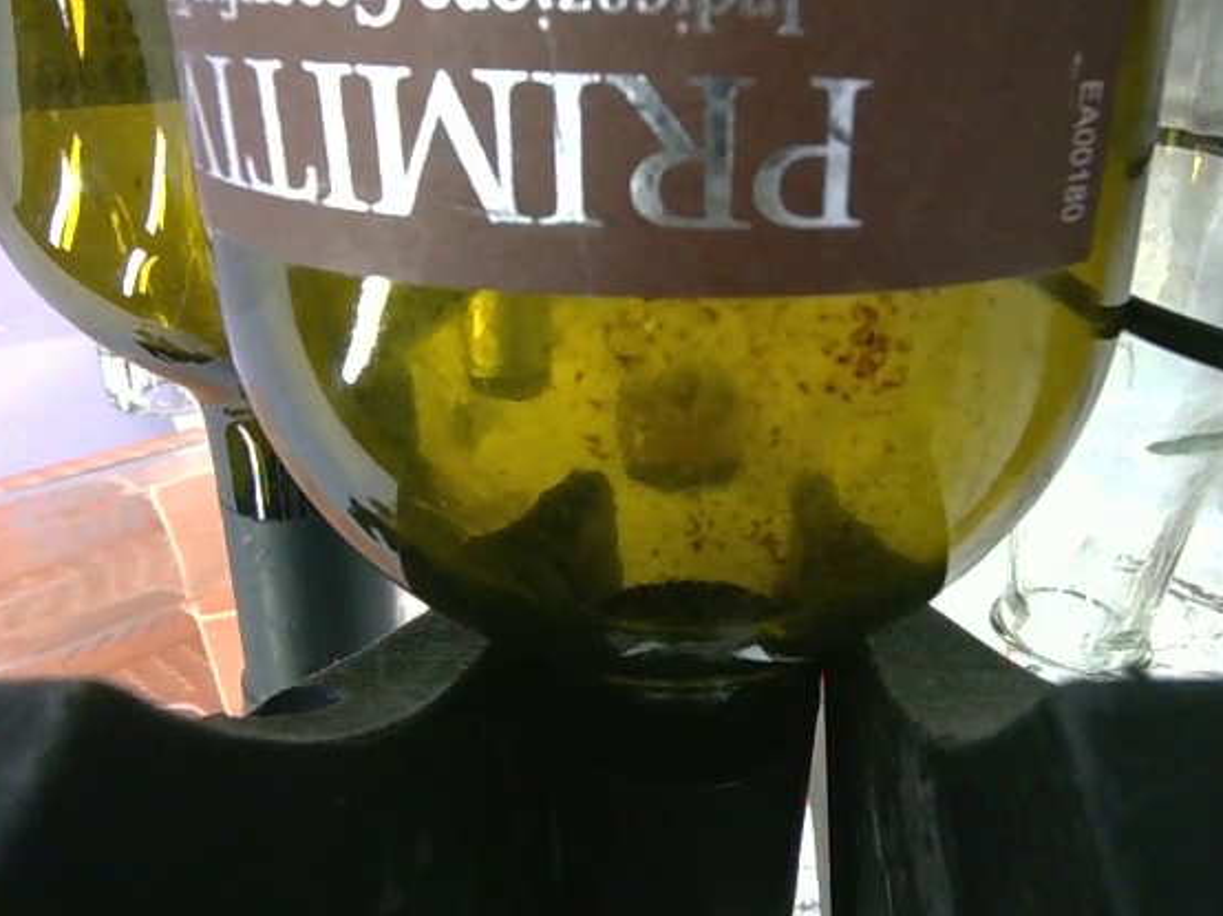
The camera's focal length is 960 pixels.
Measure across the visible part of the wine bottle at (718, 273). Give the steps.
Actual span ~ 6.8 cm
Edge pixels: (221, 273), (1126, 273)
Span in the image = 1126 - 221 = 905 px
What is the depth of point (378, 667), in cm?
8.1
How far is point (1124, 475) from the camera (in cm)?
21.5
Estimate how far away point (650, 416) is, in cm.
6.3
